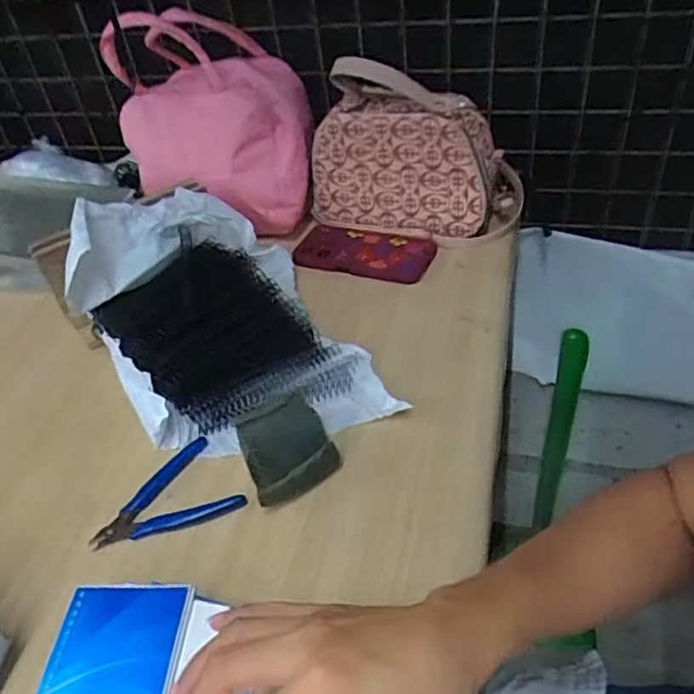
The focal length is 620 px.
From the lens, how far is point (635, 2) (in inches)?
29.23

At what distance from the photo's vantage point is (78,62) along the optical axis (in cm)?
91.6

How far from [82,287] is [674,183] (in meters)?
0.775

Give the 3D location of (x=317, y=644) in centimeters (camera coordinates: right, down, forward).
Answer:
(-1.3, 13.2, 27.7)

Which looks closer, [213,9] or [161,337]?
[161,337]

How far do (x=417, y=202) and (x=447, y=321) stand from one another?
0.185m

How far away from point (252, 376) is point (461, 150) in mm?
350

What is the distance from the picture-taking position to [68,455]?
0.598 metres

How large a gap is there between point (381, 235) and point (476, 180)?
139mm

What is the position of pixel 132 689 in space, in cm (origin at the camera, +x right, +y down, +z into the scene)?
(-12.9, 20.6, 37.6)

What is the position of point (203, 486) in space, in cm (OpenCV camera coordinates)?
(-12.6, 12.3, 54.9)

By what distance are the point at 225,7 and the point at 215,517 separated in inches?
24.54

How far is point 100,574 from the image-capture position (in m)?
0.481

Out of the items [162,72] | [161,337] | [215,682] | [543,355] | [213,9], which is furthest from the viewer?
[543,355]

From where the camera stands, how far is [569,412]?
42.14 inches

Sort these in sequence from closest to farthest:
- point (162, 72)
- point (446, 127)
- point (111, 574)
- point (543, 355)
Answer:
point (111, 574)
point (446, 127)
point (162, 72)
point (543, 355)

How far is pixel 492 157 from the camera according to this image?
0.741 metres

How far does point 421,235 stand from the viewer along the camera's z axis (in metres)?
0.791

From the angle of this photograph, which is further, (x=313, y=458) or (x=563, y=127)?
(x=563, y=127)

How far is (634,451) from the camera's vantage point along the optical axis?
3.715ft

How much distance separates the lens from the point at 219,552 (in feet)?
1.605

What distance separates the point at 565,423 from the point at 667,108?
53.5cm
